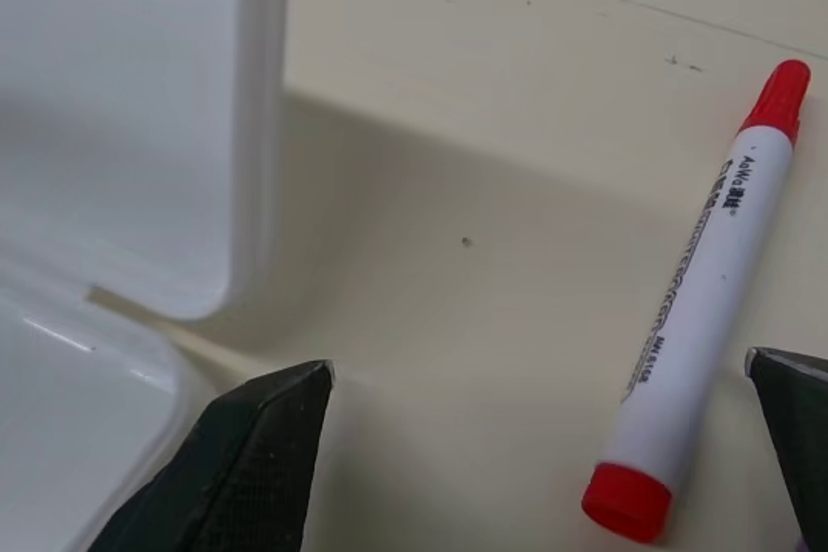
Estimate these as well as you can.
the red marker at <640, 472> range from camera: 0.101 m
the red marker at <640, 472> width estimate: 0.014 m
